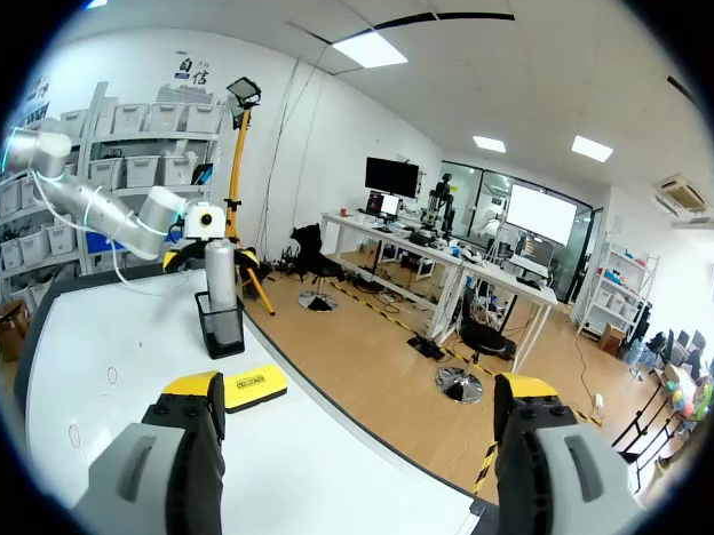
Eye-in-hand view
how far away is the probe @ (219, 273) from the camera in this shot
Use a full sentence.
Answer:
The range from the camera to the probe @ (219, 273) is 33 cm.
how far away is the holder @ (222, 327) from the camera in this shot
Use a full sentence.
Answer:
The range from the camera to the holder @ (222, 327) is 35 cm.
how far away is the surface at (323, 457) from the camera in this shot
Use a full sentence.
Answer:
The range from the camera to the surface at (323, 457) is 24 cm.
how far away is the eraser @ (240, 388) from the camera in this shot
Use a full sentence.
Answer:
The range from the camera to the eraser @ (240, 388) is 29 cm.
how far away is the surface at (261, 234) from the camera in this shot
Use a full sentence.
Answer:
The range from the camera to the surface at (261, 234) is 263 cm.
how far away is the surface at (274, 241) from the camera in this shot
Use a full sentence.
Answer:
The range from the camera to the surface at (274, 241) is 280 cm.
